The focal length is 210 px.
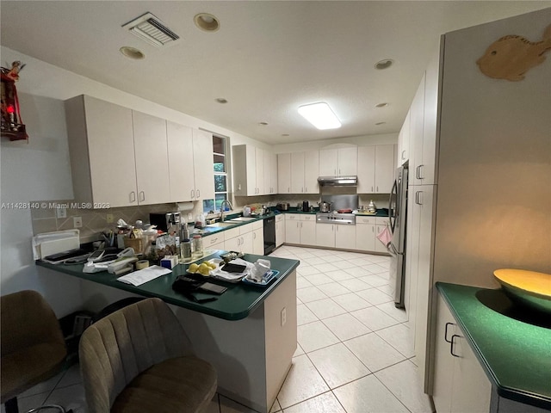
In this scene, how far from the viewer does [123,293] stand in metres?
1.84

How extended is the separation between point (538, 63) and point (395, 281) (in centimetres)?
221

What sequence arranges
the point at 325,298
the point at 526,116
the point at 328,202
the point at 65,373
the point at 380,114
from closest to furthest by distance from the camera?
the point at 526,116
the point at 65,373
the point at 325,298
the point at 380,114
the point at 328,202

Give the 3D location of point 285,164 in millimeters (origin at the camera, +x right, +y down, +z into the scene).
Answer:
(256, -1078, 5434)

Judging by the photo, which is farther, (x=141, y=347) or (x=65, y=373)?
(x=65, y=373)

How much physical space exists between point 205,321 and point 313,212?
4.04 meters

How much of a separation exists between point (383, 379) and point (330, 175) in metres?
3.97

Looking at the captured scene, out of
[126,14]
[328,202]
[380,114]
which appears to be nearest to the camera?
[126,14]

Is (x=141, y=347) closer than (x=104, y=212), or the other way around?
(x=141, y=347)

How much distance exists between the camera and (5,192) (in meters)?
1.67

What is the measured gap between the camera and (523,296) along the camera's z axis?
92 centimetres

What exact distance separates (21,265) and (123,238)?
794 millimetres

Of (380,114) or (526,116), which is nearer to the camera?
(526,116)

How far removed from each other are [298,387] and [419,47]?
282cm

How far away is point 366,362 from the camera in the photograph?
1769mm

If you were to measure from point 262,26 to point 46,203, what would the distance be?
2.36 metres

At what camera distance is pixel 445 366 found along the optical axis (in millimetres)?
1166

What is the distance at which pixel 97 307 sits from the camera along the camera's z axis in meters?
2.04

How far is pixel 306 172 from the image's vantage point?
521 centimetres

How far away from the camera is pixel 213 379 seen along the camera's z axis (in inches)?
42.4

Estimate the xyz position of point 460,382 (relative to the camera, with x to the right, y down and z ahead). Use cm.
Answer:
(85, 81, 97)

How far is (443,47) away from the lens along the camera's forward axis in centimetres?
116

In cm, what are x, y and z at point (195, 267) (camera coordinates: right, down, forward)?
(-55, 41, 143)
